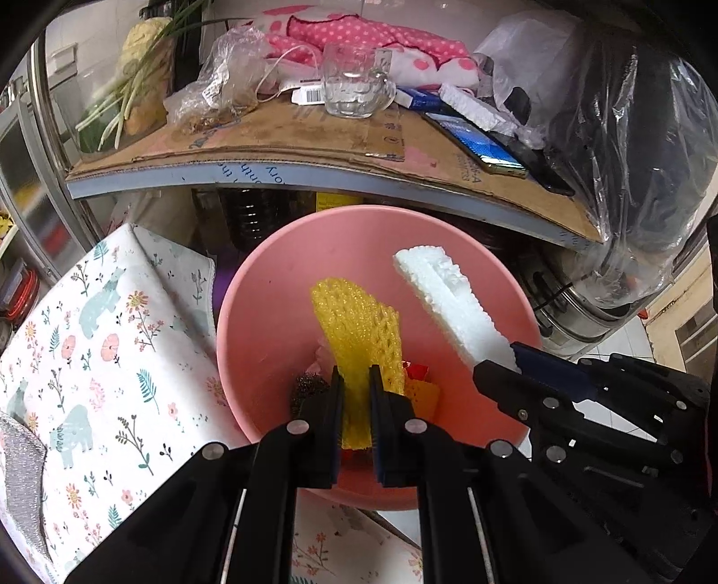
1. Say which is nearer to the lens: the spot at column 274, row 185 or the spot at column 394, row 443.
the spot at column 394, row 443
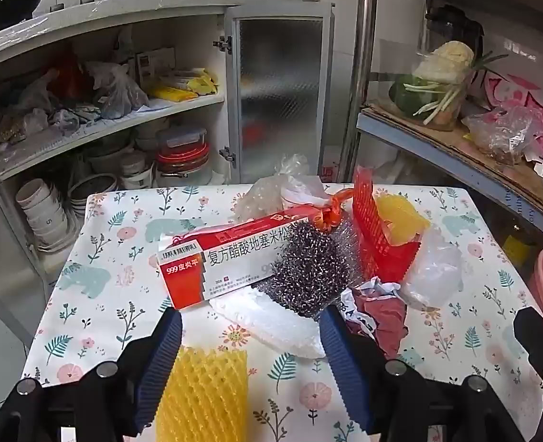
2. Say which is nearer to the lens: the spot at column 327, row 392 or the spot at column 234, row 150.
the spot at column 327, row 392
